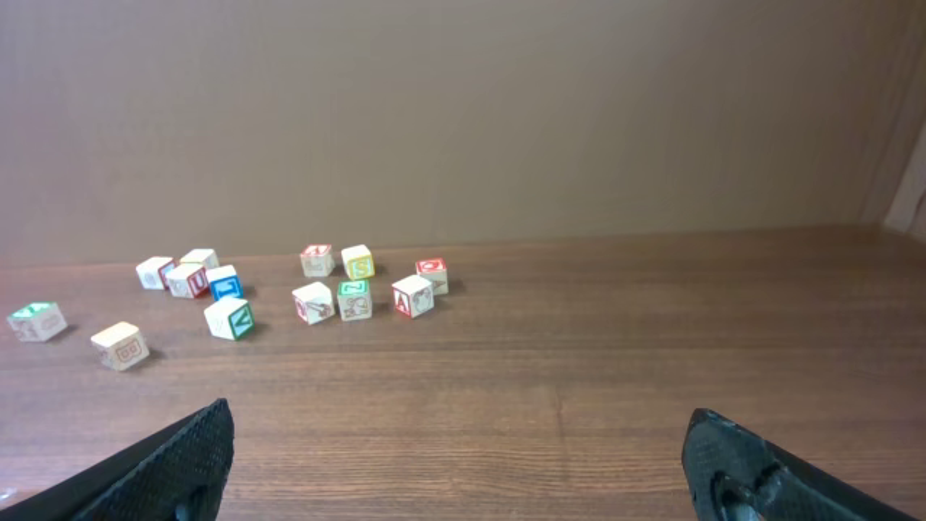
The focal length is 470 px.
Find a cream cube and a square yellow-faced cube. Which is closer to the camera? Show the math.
Cream cube: at (120, 345), depth ~ 42.3 cm
Square yellow-faced cube: at (358, 258), depth ~ 54.4 cm
Comparison: 42.3 < 54.4
Closer to the camera: cream cube
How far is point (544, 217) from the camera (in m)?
0.62
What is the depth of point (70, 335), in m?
0.49
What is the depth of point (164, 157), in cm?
58.5
